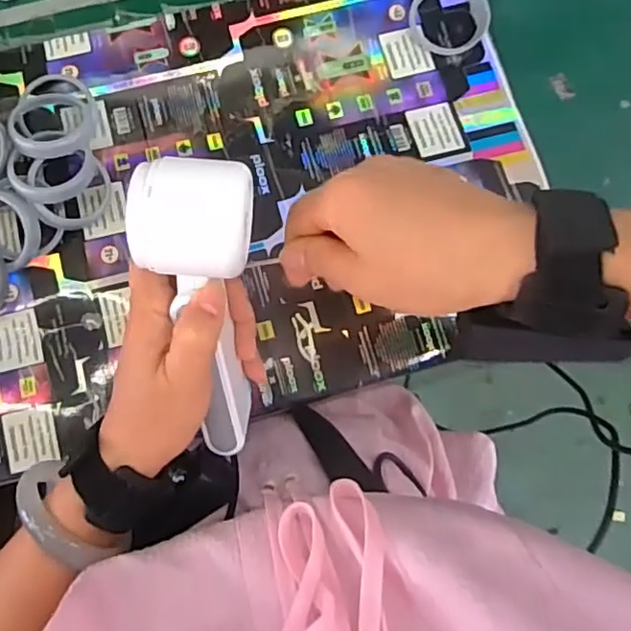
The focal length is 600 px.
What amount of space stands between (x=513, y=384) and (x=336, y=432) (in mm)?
755

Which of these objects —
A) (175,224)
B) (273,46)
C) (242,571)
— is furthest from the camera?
(273,46)

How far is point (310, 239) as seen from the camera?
0.985 ft

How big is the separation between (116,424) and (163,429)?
2.8 cm

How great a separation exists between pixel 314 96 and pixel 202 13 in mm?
111

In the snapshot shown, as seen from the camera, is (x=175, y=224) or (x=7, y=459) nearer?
(x=175, y=224)

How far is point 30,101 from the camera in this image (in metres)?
0.40

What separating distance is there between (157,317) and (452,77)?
1.036 ft

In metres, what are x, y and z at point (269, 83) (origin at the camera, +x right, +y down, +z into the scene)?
(-0.038, -0.181, 0.449)

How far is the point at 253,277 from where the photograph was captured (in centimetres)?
43.0

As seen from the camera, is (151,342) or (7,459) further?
(7,459)

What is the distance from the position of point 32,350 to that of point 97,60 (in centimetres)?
22.4

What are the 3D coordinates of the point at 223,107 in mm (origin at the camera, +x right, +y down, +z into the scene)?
(-73, -161, 442)

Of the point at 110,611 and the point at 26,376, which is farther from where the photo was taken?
the point at 26,376

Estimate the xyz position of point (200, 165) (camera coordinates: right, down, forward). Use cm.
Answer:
(-5.5, -7.1, 27.0)

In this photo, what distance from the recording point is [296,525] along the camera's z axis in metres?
0.32

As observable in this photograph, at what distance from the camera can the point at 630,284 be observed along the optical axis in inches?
9.31

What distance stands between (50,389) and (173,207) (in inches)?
8.06

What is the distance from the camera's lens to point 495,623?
0.821ft

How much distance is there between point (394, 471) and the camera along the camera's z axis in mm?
461

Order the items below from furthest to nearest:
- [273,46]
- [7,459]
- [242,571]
[273,46] > [7,459] > [242,571]

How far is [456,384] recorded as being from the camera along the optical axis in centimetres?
120.5

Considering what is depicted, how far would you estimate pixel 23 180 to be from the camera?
1.230 ft
